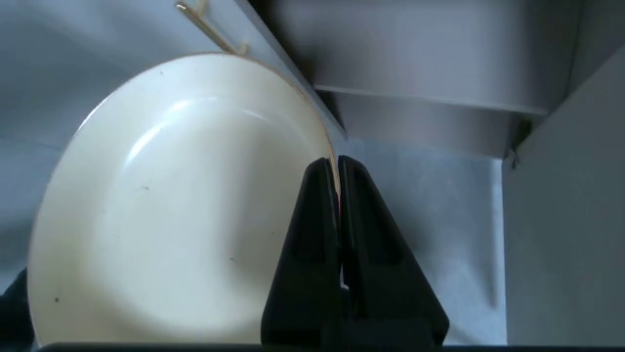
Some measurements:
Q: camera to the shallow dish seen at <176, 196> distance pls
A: Approx. 6.8 in
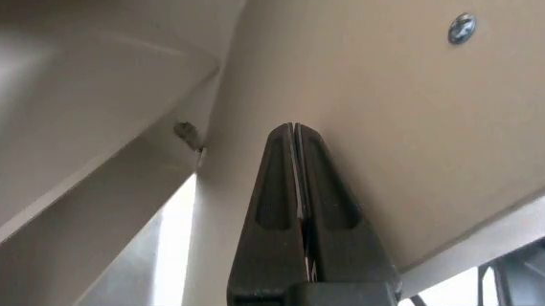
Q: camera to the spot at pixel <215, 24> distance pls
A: Approx. 15.3 in
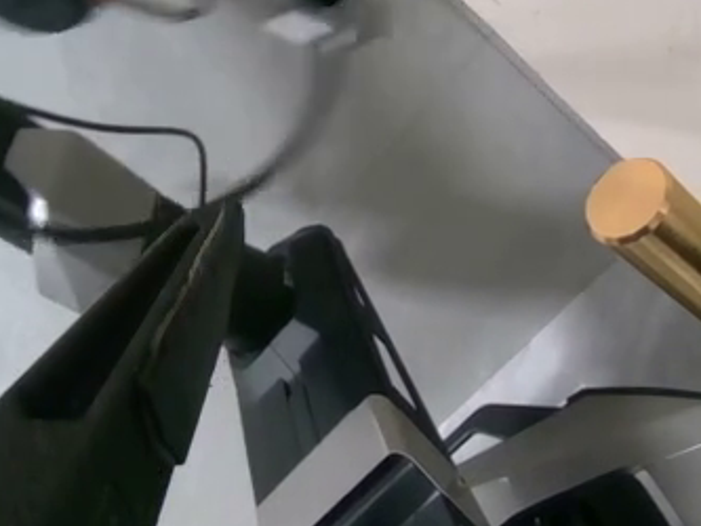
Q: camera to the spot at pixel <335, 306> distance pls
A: Approx. 23.5 in
